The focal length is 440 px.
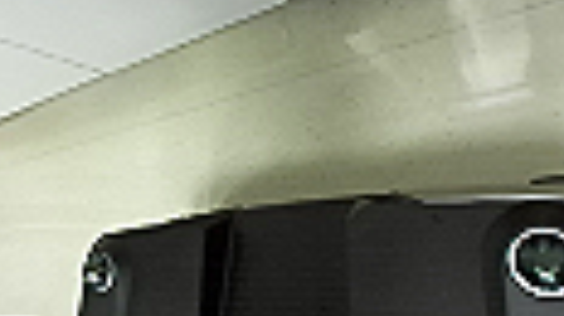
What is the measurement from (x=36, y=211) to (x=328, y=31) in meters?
0.931

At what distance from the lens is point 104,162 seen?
3.532 ft

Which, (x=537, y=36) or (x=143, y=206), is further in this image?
(x=143, y=206)

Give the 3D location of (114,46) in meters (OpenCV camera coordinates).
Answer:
(-0.308, -0.208, 0.829)

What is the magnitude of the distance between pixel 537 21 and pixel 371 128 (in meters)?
0.286

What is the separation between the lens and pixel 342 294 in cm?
45.8

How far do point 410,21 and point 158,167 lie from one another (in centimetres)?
60.3

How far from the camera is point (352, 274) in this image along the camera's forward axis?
1.365ft

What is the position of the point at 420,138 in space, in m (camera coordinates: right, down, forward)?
(0.218, -0.031, 0.675)

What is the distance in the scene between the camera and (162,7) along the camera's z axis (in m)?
0.718

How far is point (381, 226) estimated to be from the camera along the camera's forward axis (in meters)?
0.411

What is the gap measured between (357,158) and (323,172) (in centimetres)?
6.7

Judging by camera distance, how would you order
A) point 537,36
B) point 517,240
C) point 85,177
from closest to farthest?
point 517,240 → point 537,36 → point 85,177

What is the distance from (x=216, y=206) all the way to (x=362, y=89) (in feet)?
1.200

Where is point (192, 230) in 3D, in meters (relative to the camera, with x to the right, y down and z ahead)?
(-0.111, 0.091, 0.556)

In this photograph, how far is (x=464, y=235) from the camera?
368 mm

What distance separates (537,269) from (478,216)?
0.060 meters

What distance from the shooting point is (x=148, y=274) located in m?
0.579

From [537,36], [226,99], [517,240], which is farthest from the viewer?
[226,99]

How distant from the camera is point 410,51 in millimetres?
697

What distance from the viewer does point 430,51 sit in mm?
681

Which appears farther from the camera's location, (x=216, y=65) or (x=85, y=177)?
(x=85, y=177)

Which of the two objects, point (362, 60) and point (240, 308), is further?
point (362, 60)
